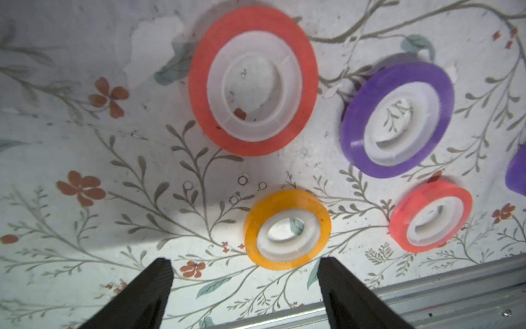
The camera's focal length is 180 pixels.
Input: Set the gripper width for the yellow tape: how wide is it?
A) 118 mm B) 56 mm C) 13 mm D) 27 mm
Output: B)
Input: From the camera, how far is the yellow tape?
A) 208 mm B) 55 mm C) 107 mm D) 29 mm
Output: C)
